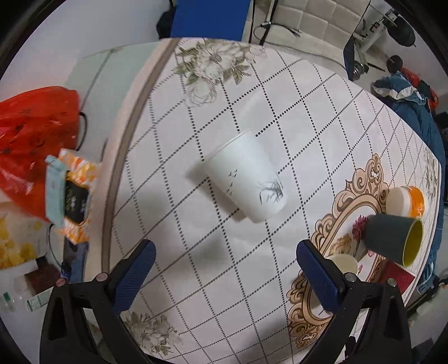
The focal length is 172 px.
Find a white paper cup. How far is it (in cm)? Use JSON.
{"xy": [246, 179], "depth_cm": 15.7}
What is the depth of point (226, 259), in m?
0.22
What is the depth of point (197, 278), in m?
0.22
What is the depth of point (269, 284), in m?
0.22
